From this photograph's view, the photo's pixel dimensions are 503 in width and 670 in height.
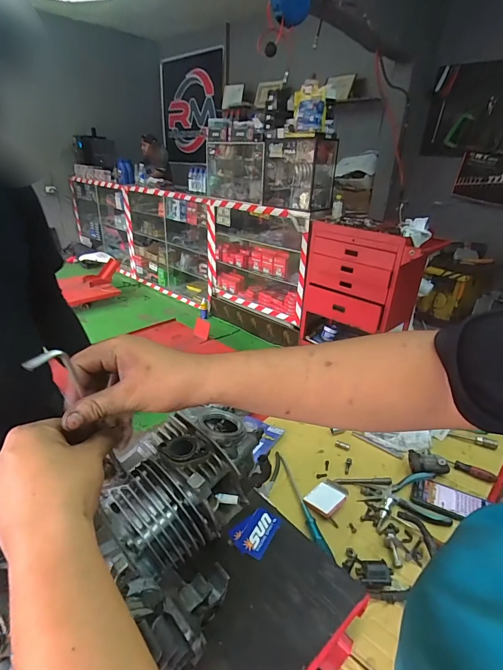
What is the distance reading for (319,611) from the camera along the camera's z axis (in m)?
0.451

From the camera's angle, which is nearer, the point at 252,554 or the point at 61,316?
the point at 252,554

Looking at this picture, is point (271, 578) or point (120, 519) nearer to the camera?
point (120, 519)

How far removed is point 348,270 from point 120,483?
7.003 feet

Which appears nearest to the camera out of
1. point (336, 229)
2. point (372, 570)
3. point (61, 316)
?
point (372, 570)

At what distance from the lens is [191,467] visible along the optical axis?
382 millimetres

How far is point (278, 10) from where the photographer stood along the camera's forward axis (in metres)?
1.799

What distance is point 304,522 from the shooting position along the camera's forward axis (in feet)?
2.445

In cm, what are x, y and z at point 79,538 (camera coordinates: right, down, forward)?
(-10.6, 12.4, 21.5)

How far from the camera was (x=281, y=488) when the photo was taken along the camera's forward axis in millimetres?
819

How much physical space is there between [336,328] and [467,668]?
2543 mm

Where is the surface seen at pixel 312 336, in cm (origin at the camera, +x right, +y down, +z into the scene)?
(45.2, 1.1, 274.0)

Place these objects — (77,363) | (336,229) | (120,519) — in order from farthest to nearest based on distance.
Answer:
(336,229)
(120,519)
(77,363)

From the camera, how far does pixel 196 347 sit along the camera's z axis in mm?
2632

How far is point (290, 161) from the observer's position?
245.3cm

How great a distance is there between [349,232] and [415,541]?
71.16 inches

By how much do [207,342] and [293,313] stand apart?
0.696 m

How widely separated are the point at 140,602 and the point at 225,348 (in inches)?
90.43

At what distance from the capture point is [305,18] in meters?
1.930

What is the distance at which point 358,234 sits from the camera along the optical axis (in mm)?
2176

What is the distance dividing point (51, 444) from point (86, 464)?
0.031 m

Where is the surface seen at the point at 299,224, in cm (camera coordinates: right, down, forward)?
(31.1, -72.3, 242.1)
